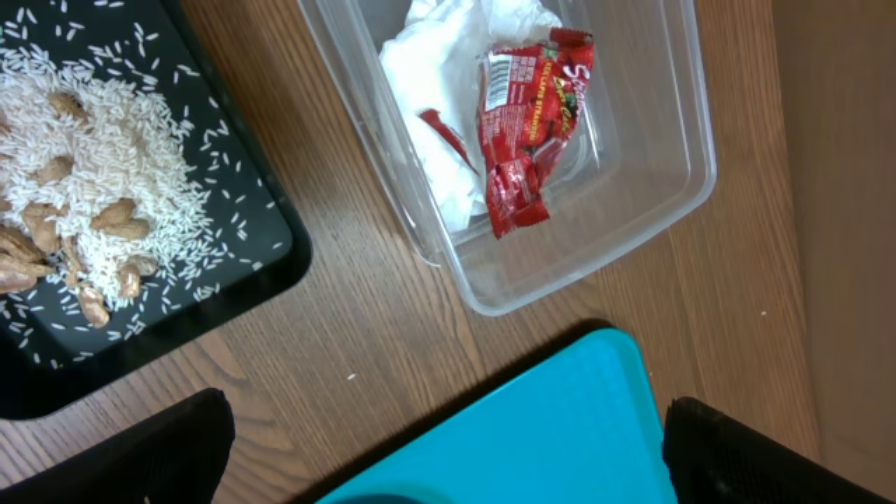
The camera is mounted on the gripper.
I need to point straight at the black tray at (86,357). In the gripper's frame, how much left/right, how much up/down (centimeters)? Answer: 22.2 cm left / 10.5 cm down.
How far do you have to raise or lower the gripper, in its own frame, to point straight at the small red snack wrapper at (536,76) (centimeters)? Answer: 4.9 cm up.
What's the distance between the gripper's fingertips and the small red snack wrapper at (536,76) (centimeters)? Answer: About 22.7 cm.
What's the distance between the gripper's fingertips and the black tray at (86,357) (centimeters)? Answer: About 28.6 cm.
